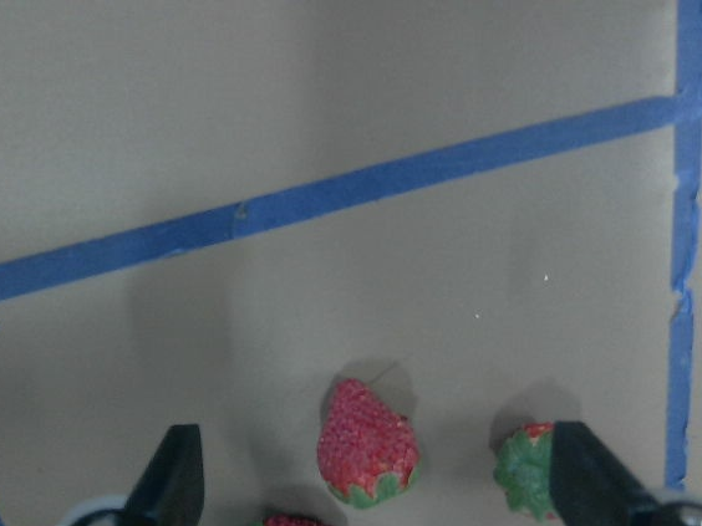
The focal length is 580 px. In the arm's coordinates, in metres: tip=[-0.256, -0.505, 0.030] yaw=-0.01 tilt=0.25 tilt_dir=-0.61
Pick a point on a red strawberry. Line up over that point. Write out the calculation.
Red strawberry: at (369, 454)
Going straight down, the gripper lands at: (364, 414)
Error right in the image ≈ 0.000 m
Error up in the image ≈ -0.009 m
Image right, in the arm's axes = (cos(yaw), sin(yaw)) = (cos(-0.01), sin(-0.01)) = (1.000, -0.010)
Image up, in the arm's axes = (-sin(yaw), cos(yaw)) = (0.010, 1.000)
Move = error right × image right + error up × image up = 0.000 × (1.000, -0.010) + (-0.009) × (0.010, 1.000) = (0.000, -0.009) m
New position = tip + move = (-0.256, -0.505) + (0.000, -0.009) = (-0.256, -0.514) m
Length of the move = √(0.000² + (-0.009)²) = 0.009 m
Lined up before moving (within 0.02 m)? 0.009 < 0.02, so yes
